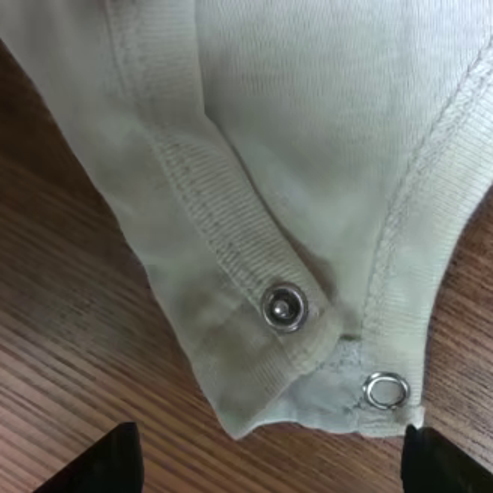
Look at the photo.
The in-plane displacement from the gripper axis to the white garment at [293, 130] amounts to 0.2 centimetres to the right and 5.8 centimetres up.
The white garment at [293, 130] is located 6.0 centimetres from the end effector's fingertips.
